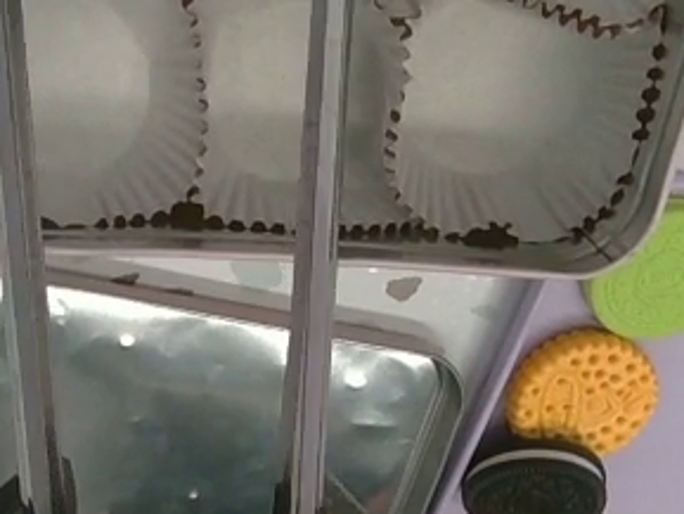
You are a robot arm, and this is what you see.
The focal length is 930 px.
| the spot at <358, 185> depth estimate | 0.243 m |
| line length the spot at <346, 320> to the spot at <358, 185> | 0.062 m |
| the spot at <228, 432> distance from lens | 0.301 m |
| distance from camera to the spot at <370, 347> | 0.296 m |
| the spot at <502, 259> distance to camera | 0.239 m |
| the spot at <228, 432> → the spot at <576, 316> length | 0.118 m |
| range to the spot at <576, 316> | 0.302 m |
